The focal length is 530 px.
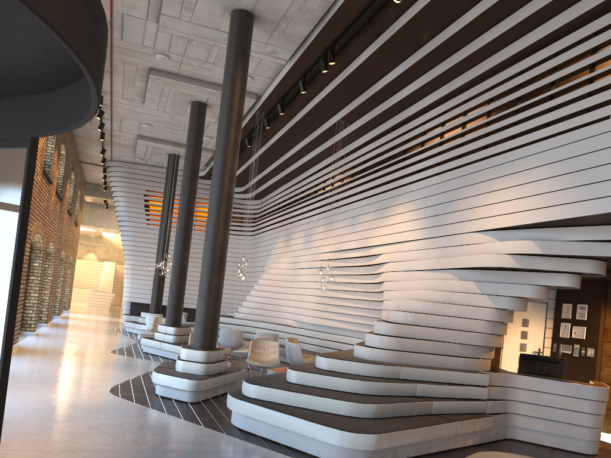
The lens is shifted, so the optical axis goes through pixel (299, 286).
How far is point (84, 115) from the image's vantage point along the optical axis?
288cm

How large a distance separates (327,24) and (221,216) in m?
3.44

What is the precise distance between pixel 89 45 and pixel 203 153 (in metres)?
15.2

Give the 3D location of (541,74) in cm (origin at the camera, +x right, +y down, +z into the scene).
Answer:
(315, -274, 683)

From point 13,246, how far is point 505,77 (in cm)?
679

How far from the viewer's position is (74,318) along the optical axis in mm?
20776

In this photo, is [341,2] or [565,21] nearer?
[565,21]

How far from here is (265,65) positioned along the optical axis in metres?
10.4

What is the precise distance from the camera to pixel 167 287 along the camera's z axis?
20.4 metres

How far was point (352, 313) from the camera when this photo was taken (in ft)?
40.0

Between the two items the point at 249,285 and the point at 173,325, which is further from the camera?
the point at 249,285

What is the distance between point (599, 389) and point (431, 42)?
552 centimetres

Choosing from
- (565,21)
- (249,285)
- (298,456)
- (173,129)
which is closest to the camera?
(298,456)

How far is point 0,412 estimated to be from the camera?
3.36m

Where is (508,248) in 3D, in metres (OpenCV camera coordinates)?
(2.76, -0.49, 6.94)

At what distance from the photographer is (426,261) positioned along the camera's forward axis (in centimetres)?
863

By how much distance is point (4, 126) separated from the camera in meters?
3.48

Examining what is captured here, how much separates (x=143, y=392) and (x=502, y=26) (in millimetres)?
7145

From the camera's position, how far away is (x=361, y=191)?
11.5m

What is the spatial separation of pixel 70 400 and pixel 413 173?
6.74 m

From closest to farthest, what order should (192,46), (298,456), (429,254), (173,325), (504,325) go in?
(298,456), (504,325), (429,254), (192,46), (173,325)

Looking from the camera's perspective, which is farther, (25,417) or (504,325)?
(504,325)

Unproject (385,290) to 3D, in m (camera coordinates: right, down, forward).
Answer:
(1.64, 0.09, 10.07)
